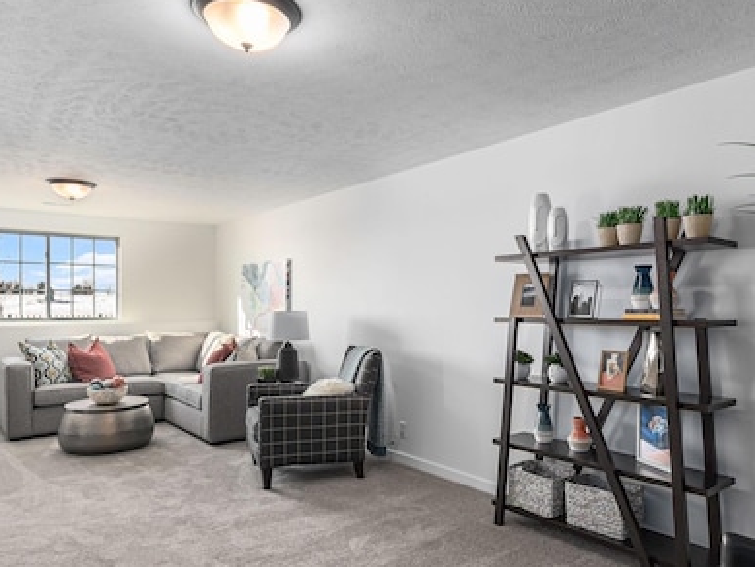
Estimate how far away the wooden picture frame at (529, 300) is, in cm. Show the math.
Endpoints: (526, 273), (527, 318)
Actual size ≈ 27.4 cm
Apparent size = √((527 − 526)² + (318 − 273)²) = 45 px
Focal length ≈ 560 px
Distance from the camera = focal length × actual size / apparent size = 560 × 27.4 / 45 = 341.0 cm
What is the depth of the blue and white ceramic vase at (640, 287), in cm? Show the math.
Endpoints: (644, 264), (640, 310)
Actual size ≈ 23.2 cm
Apparent size = √((644 − 640)² + (310 − 264)²) = 46 px
Distance from the camera = focal length × actual size / apparent size = 560 × 23.2 / 46 = 282.4 cm
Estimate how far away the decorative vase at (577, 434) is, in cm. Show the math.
Endpoints: (574, 415), (584, 453)
Actual size ≈ 20.8 cm
Apparent size = √((584 − 574)² + (453 − 415)²) = 39 px
Distance from the camera = focal length × actual size / apparent size = 560 × 20.8 / 39 = 298.7 cm
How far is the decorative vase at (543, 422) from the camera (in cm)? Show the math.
Endpoints: (544, 400), (543, 444)
Actual size ≈ 25.4 cm
Apparent size = √((544 − 543)² + (444 − 400)²) = 44 px
Distance from the camera = focal length × actual size / apparent size = 560 × 25.4 / 44 = 323.3 cm
